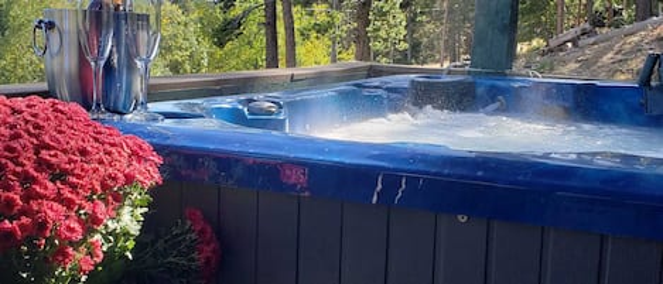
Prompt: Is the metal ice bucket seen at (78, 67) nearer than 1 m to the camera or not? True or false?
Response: False.

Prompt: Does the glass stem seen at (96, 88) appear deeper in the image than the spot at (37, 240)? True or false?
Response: True.

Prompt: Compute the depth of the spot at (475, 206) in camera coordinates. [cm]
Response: 169.6 cm from the camera.

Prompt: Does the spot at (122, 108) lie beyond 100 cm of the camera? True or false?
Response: True.

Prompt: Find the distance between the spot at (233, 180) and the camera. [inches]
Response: The depth is 72.9 in.

